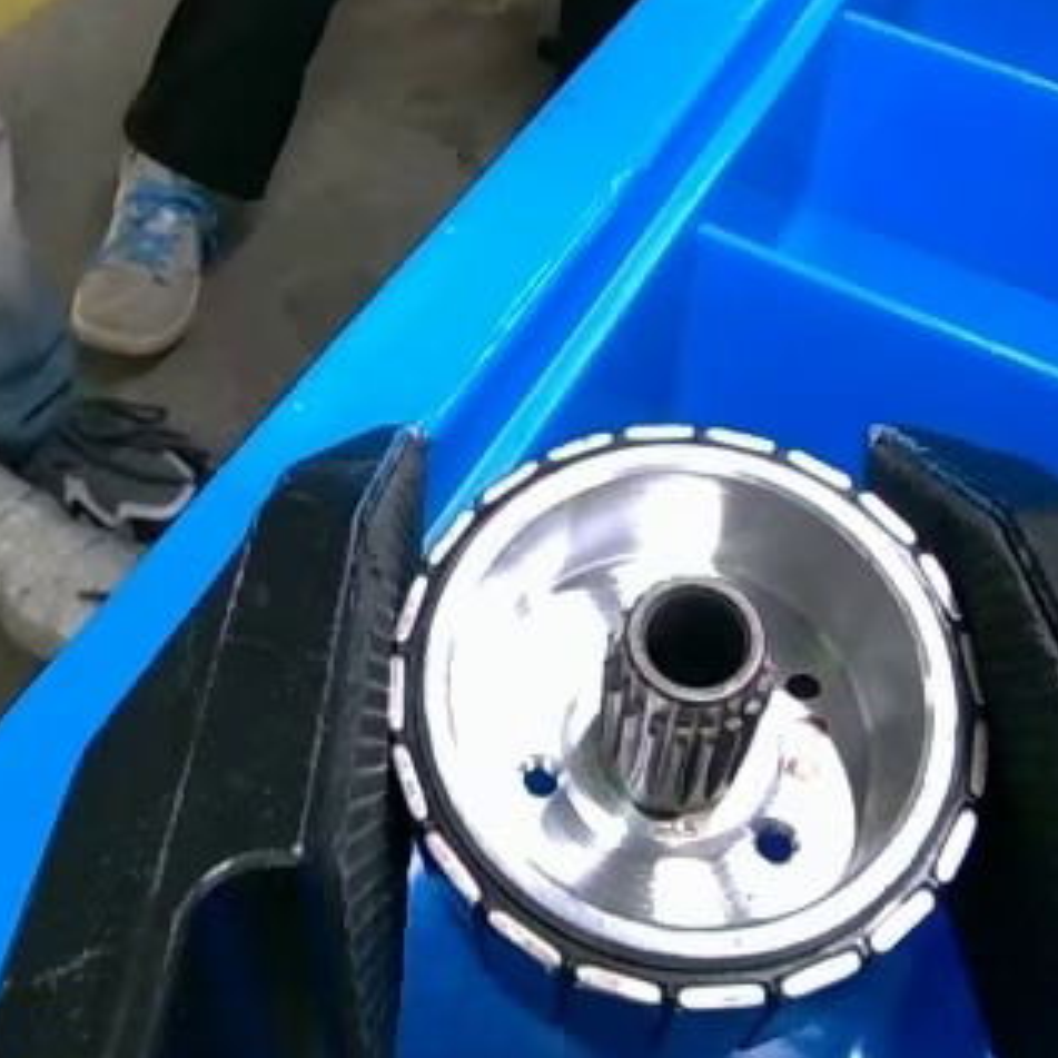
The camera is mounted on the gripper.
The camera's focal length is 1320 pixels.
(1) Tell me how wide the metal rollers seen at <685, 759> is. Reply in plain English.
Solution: For the metal rollers seen at <685, 759>, the width is 3 centimeters.
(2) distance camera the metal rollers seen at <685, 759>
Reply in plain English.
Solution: The metal rollers seen at <685, 759> has a depth from the camera of 7 centimeters.
